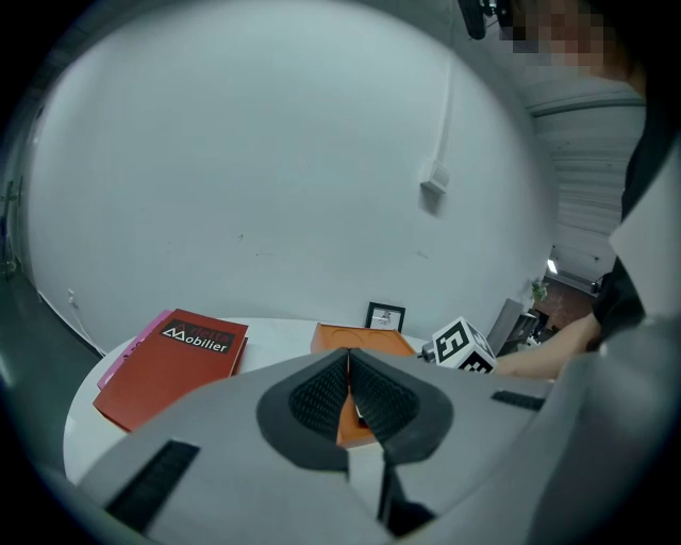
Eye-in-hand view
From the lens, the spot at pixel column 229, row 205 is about 14.4 inches away.
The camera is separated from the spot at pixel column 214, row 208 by 14.0 inches.
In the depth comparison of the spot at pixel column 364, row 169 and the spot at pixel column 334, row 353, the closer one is the spot at pixel column 334, row 353.
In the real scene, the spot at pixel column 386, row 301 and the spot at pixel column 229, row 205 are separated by 22.9 inches, point to point.
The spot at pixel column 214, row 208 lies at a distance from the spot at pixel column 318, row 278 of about 14.3 inches.
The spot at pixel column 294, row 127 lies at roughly 13.3 inches from the camera.
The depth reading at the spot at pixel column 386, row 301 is 22.1 inches.
